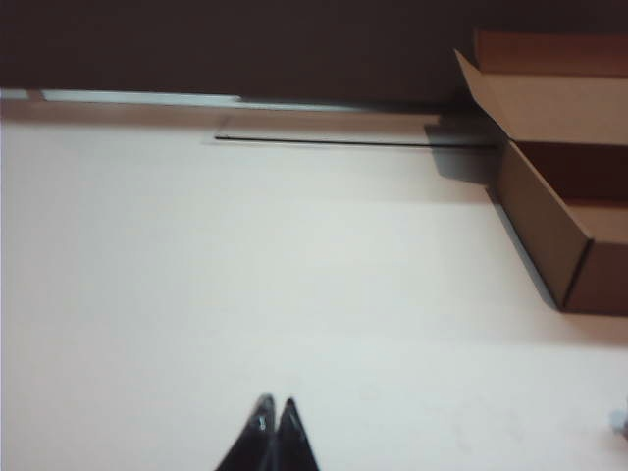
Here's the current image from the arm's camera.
the depth at the box? 34.6 centimeters
So how far away from us is the spot at (178,320) in this picture? 31.1 centimeters
dist the spot at (412,160) to the spot at (323,254)? 23.0 centimeters
